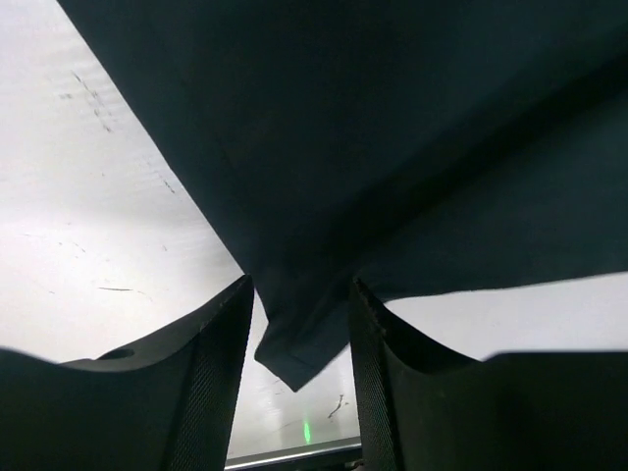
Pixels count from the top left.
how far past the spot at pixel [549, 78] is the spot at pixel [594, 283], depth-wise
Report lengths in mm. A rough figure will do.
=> 97
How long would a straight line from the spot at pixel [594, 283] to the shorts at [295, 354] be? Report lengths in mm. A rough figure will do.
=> 178
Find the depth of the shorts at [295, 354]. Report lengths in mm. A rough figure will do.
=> 217
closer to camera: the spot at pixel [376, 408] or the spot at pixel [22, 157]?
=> spot at pixel [376, 408]
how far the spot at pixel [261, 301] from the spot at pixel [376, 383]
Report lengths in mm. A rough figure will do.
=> 122
